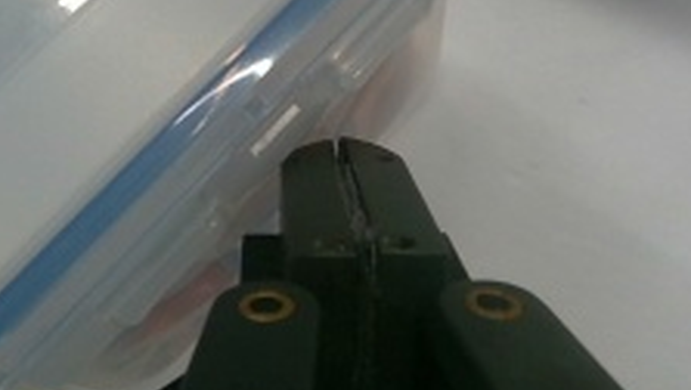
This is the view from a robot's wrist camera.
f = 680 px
Prompt: What's the camera depth reading for point (305, 351)? A rough figure will do.
Response: around 0.07 meters

Prompt: Can you tell me which is farther away, point (574, 72) or point (673, 366)?
Response: point (574, 72)

Prompt: At what distance from the camera does point (398, 100) appear? A rough figure will do.
Response: around 0.16 meters

